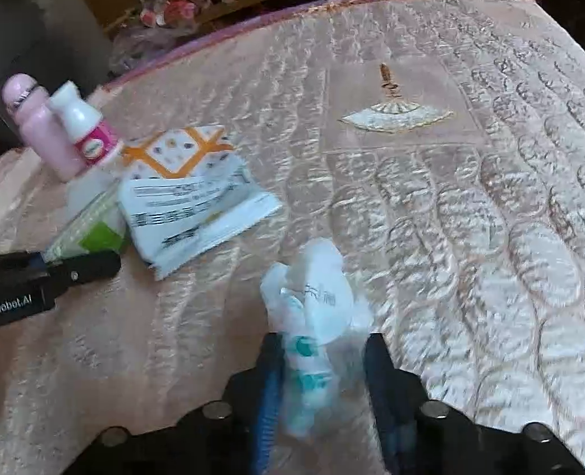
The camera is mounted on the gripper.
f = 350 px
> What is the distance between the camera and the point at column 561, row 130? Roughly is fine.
Approximately 6 inches.
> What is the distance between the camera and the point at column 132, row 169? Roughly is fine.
Approximately 8 inches.
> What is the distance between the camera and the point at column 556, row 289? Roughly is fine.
Approximately 4 inches.
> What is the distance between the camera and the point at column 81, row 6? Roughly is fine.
Approximately 55 inches.
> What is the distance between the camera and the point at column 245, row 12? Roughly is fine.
Approximately 46 inches.
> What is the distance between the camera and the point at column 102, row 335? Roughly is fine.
Approximately 7 inches.
